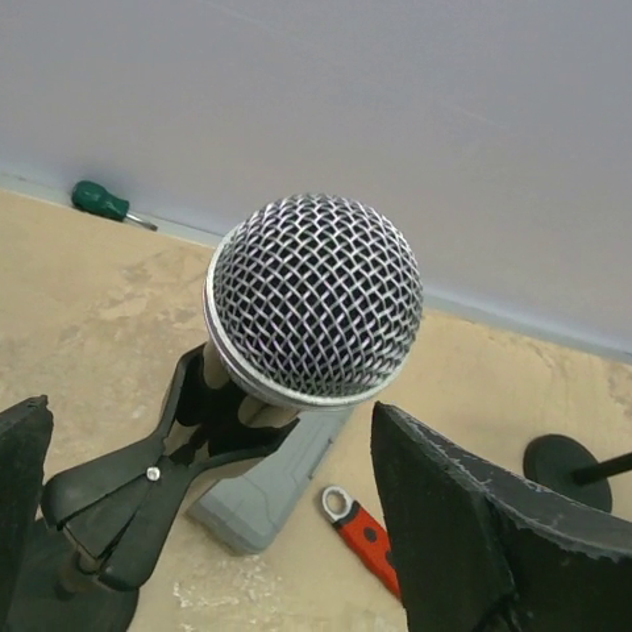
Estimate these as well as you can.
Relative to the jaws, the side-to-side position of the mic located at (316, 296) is 2.4 centimeters to the right.
